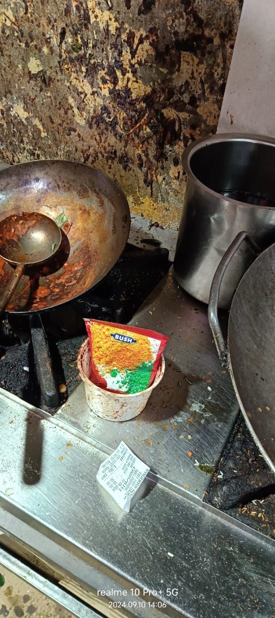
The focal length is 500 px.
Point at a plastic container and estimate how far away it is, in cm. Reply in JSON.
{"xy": [113, 399], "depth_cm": 67.3}
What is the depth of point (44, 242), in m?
0.899
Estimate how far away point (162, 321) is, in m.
0.863
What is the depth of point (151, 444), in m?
0.707
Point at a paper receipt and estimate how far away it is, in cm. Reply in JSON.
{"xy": [122, 475], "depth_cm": 67.3}
